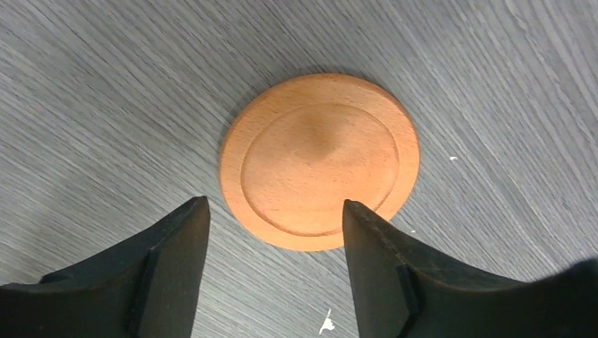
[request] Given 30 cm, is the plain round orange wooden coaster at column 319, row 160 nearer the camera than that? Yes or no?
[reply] yes
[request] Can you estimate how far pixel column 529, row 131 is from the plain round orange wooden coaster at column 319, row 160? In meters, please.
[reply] 0.100
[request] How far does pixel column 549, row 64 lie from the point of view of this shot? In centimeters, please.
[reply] 16.6
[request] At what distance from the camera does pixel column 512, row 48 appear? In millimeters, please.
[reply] 160
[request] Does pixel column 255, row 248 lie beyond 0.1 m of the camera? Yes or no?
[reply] yes
